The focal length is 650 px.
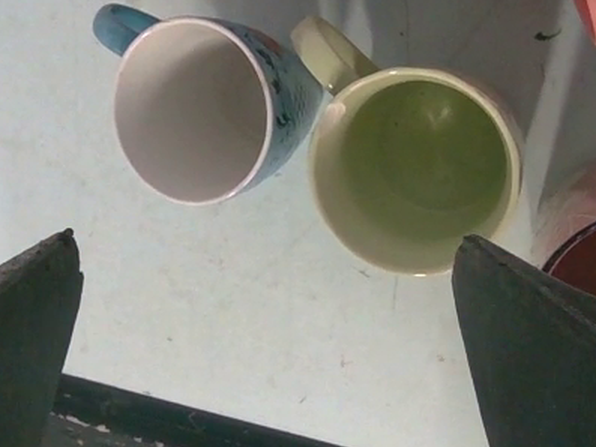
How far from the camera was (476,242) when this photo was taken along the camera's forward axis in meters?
0.138

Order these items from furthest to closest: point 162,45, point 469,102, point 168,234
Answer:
point 168,234
point 469,102
point 162,45

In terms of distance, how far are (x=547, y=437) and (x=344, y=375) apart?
304mm

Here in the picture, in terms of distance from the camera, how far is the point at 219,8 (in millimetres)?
370

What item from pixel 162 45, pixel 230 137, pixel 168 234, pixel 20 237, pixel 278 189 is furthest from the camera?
pixel 20 237

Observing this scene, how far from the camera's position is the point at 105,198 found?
17.00 inches

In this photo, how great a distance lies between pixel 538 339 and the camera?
0.344 feet

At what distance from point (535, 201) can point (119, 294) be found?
0.903 feet

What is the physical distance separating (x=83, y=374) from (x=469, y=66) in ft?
1.126

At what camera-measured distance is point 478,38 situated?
32.6 cm

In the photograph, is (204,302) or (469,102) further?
(204,302)

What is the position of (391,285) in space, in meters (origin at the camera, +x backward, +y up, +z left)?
(-0.376, -0.035, -0.053)

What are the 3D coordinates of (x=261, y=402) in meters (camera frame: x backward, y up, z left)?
(-0.428, -0.115, 0.024)

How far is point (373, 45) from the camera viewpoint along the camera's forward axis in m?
0.345

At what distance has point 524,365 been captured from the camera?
111 millimetres

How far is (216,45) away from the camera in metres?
0.317

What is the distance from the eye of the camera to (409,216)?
337mm

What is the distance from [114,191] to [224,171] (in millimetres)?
148

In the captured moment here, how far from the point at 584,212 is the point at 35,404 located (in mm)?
194

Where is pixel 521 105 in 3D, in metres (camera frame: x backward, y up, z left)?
(-0.328, 0.060, -0.113)

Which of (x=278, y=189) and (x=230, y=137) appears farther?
(x=278, y=189)

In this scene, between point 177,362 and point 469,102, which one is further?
point 177,362

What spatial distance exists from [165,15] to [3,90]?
142 mm
